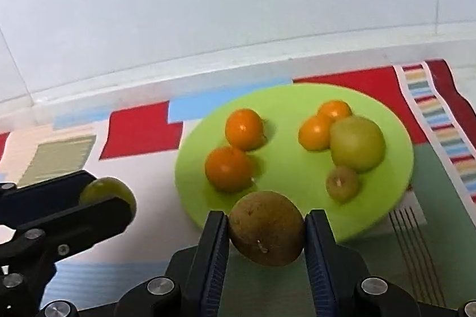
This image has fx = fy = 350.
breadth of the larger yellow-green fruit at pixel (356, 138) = 4.7 centimetres
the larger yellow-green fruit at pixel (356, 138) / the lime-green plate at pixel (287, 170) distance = 7.4 centimetres
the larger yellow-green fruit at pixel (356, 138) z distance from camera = 28.1 centimetres
